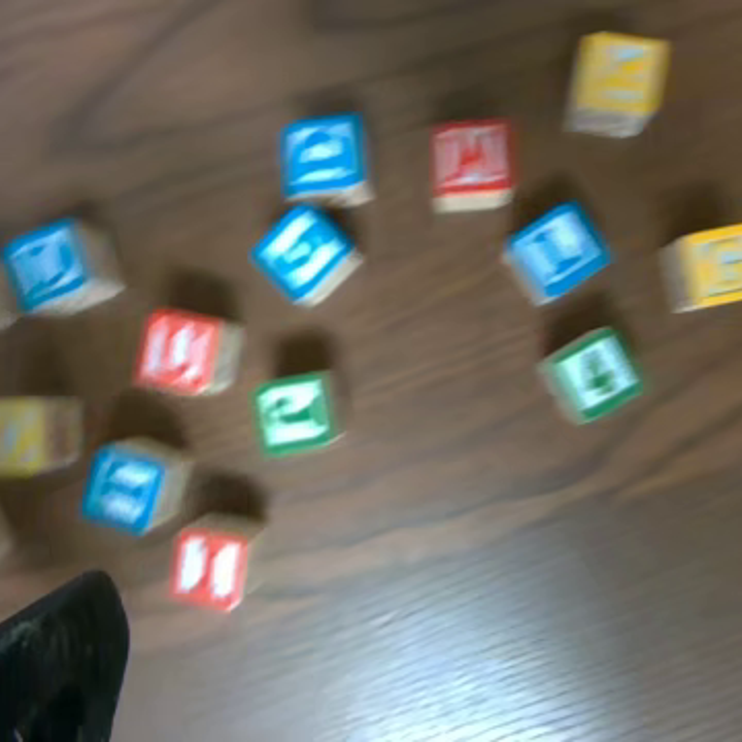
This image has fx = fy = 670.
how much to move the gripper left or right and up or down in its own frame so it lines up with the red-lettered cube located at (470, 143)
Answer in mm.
right by 12, up by 41

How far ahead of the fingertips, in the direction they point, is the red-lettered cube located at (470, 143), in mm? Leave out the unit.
217

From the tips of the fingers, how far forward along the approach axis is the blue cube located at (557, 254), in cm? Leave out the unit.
19.6

